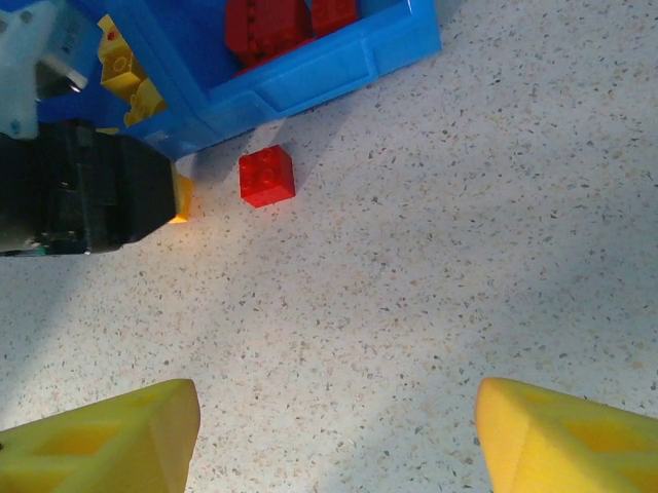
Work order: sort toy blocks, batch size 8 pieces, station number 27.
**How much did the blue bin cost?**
The photo can't show what the blue bin cost.

**How far am I from the red brick at x=266, y=176, measured at the fingertips? Reply in plain English.**
From the end effector fingertips to the red brick at x=266, y=176 it is 7.5in.

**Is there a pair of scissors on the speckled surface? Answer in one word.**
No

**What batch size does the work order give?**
8 pieces

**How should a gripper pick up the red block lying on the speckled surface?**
Grip it gently but firmly by two opposite sides and lift it straight up.

